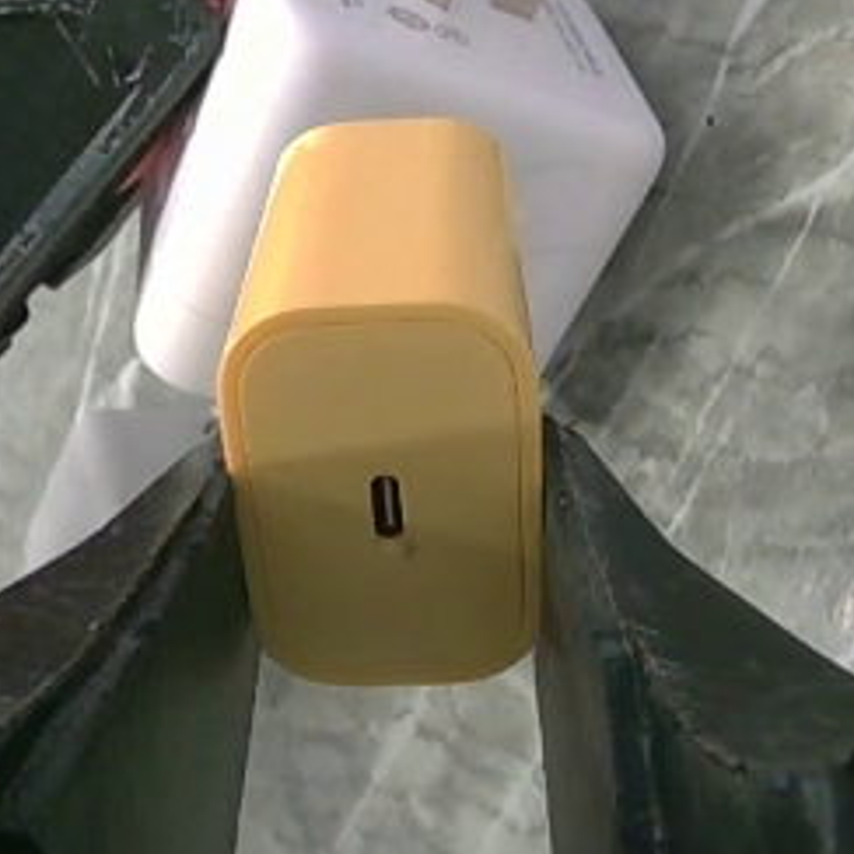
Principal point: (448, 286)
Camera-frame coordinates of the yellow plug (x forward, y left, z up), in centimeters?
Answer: (11.7, 0.6, -0.7)
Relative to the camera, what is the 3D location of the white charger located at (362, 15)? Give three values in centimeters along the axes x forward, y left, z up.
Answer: (16.6, 1.0, 3.3)
